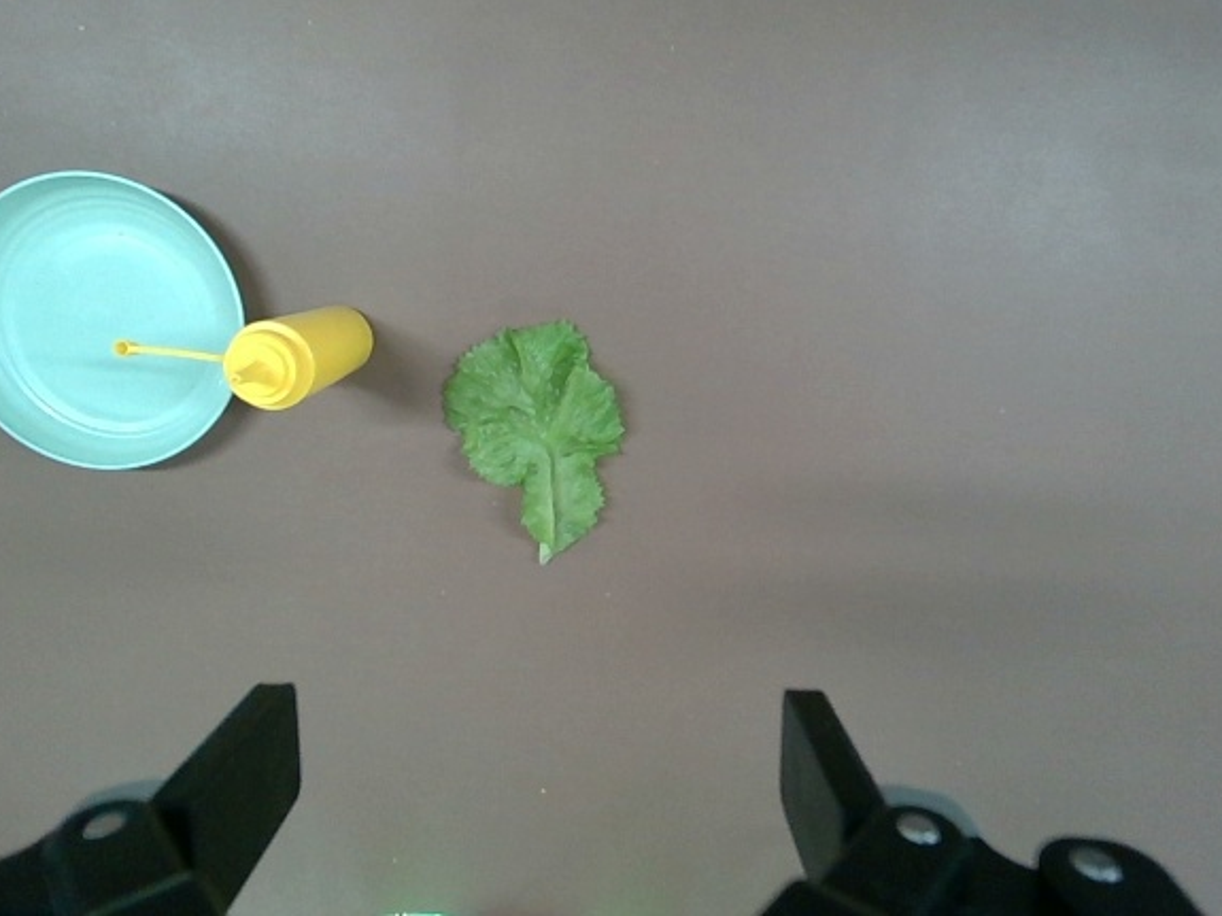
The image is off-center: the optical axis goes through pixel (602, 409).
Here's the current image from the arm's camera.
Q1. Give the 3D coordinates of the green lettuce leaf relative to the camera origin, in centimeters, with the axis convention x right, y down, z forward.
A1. (-4.7, 0.4, 57.3)

